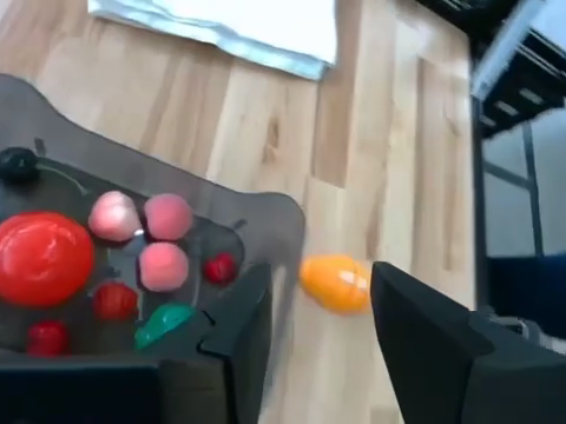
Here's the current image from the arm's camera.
Who is nearer to the camera, pixel (426, 148) or pixel (487, 45)?
A. pixel (426, 148)
B. pixel (487, 45)

A

How far is pixel (91, 276) from pixel (331, 97)?
A. 94.5 cm
B. 51.3 cm
C. 27.9 cm
D. 15.1 cm

C

camera to pixel (331, 97) distance pls
A. 39.6 cm
B. 19.2 cm

A

Please identify which of pixel (390, 144) and pixel (334, 373) is nearest the camera.
A. pixel (390, 144)
B. pixel (334, 373)

B

What's the camera depth reading for pixel (91, 276)?
A. 25.6 cm
B. 15.3 cm
C. 42.8 cm

A

